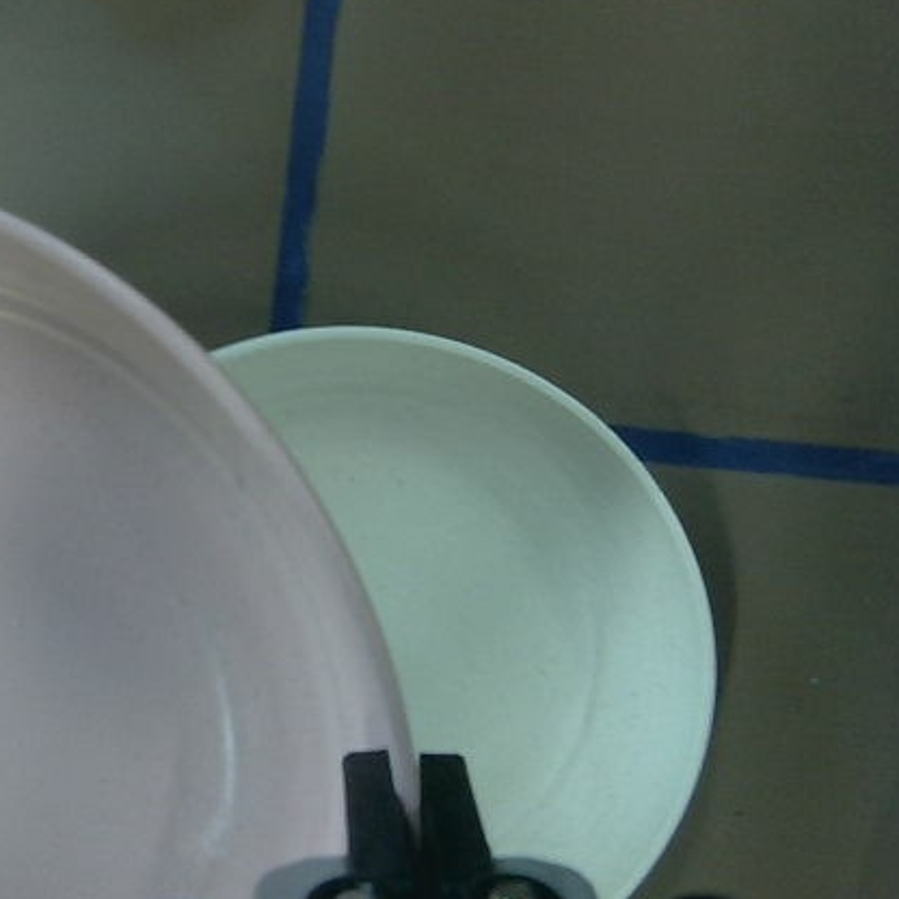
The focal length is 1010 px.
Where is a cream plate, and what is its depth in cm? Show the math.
Pixel: (524, 556)
Endpoints: (392, 331), (659, 852)
Size in the image = √((659 − 392)² + (852 − 331)²) = 585 px
True size ≈ 17.0 cm
Depth = focal length × true size ÷ size in the image = 1010 × 17.0 ÷ 585 = 29.4 cm
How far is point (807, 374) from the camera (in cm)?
29.1
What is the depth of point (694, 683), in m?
0.291
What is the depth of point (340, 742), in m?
0.179
